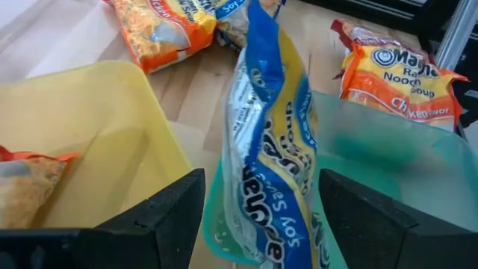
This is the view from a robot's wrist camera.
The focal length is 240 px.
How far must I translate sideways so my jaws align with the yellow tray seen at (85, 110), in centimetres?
Left by 14.9 cm.
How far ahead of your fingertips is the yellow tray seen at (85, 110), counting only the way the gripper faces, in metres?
0.112 m.
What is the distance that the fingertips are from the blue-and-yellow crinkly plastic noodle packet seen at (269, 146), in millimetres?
17 mm.
